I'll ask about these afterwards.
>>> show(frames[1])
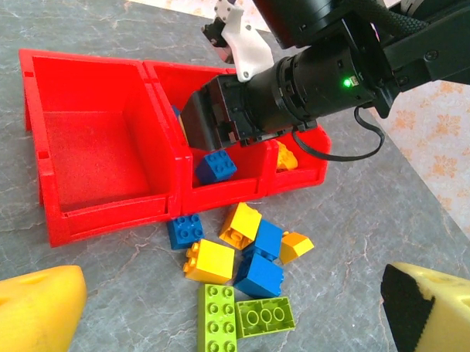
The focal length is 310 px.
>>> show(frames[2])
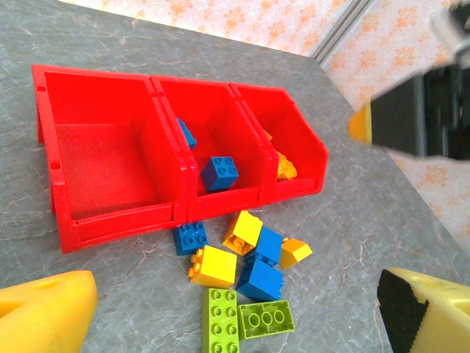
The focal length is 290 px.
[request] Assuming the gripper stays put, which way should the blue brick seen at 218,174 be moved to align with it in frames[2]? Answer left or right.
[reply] Right.
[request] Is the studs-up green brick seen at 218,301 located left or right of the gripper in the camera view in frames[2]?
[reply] Left.
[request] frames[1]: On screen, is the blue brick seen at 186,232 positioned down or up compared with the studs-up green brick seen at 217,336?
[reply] Up.
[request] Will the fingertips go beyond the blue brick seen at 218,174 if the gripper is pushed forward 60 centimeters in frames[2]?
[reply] Yes.
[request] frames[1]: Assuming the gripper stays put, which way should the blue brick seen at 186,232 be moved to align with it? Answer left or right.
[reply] Right.
